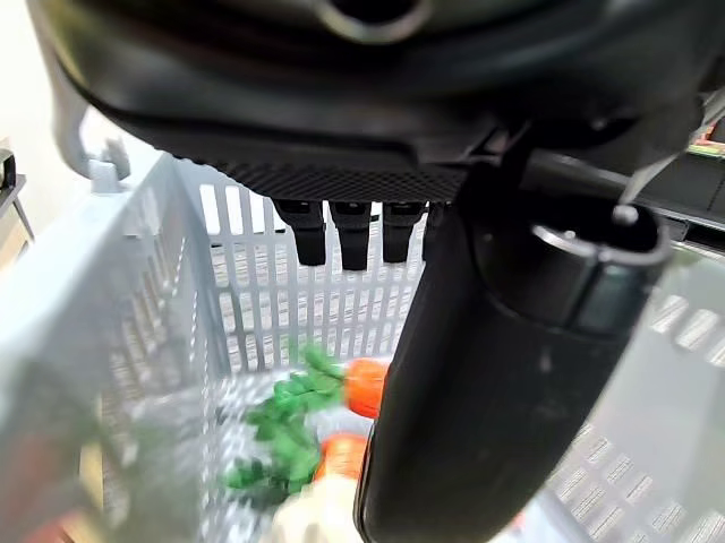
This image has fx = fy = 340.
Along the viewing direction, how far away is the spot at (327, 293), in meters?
From the viewpoint of this photo, the spot at (327, 293) is 0.302m away.
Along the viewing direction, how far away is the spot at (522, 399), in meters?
From the viewpoint of this photo, the spot at (522, 399) is 0.060m away.
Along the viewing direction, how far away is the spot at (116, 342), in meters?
From the viewpoint of this photo, the spot at (116, 342) is 0.133m away.
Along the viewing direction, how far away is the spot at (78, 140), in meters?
From the viewpoint of this photo, the spot at (78, 140) is 0.129m away.
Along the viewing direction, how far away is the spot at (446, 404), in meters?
From the viewpoint of this photo, the spot at (446, 404) is 0.066m away.
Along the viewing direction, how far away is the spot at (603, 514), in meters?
From the viewpoint of this photo, the spot at (603, 514) is 0.233m away.
